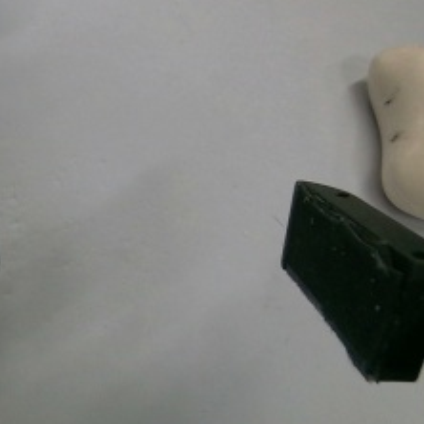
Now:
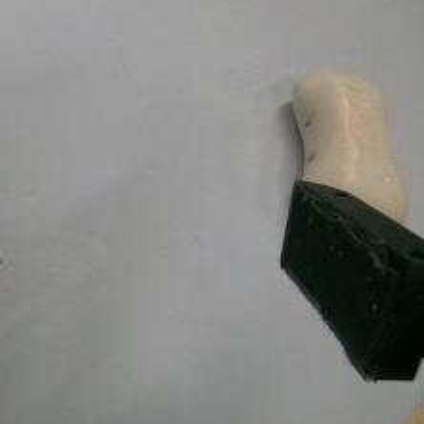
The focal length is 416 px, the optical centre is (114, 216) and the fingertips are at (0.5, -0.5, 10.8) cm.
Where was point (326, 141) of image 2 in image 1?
[414, 120]
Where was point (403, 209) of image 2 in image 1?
out of view
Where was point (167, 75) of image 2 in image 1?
[235, 43]
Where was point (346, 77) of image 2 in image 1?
out of view
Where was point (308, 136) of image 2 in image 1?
[388, 115]
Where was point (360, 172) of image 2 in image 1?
out of view
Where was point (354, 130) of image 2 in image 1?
out of view
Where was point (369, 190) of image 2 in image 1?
out of view
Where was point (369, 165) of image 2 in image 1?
out of view
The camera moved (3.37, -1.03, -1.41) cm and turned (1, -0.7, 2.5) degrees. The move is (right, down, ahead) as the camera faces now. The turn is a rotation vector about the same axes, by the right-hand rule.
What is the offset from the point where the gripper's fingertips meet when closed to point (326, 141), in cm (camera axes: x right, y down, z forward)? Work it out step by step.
Match in image 1: (414, 120)
Lens distortion: small
Corrected for the turn = (414, 120) rotated by (-1, 0.7, -2.5) degrees = (416, 114)
Parallax in x = 416 − 326 = 90 px
Pixels from centre = 416 − 114 = 302 px
Depth = (focal length × move right − pixels from centre × move ahead) / parallax = (416 × 3.37 − 302 × (-1.41)) / 90 = (1401.92 − (-425.82)) / 90 = 1827.74 / 90 = 20.3 cm
Right of the camera = (x − centre x) × depth / focal length = (326 − 114) × 20.3 / 416 = 10.3 cm
Down from the camera = (y − centre y) × depth / focal length = (141 − 216) × 20.3 / 416 = -3.7 cm
From the fingertips = (right, down, depth) − fingertips = (10.3, -3.7, 20.3) − (0.5, -0.5, 10.8) = (9.8, -3.2, 9.5) cm
Between the fingers? no
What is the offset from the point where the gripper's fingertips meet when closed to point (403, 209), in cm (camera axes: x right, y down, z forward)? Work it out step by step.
Match in image 1: out of view, so can't triangulate
Estimated depth ≈ 18.5 cm
Right of the camera = (x − centre x) × depth / focal length = (403 − 114) × 18.5 / 416 = 12.9 cm
Down from the camera = (y − centre y) × depth / focal length = (209 − 216) × 18.5 / 416 = -0.3 cm
From the fingertips = (right, down, depth) − fingertips = (12.9, -0.3, 18.5) − (0.5, -0.5, 10.8) = (12.4, 0.2, 7.7) cm
Between the fingers? no
